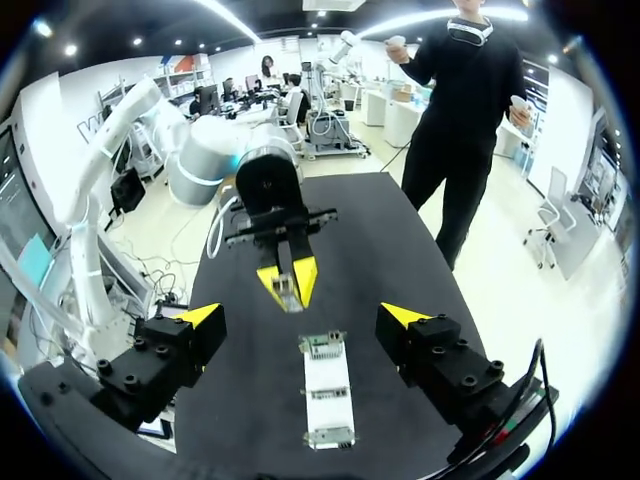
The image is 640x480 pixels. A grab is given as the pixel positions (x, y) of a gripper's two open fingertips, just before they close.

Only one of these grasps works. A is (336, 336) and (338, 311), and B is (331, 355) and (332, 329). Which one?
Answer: B

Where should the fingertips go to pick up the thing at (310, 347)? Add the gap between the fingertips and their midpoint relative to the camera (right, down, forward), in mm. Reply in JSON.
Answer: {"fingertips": [[296, 339], [350, 344]], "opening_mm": 76, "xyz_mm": [21, 152, 267]}

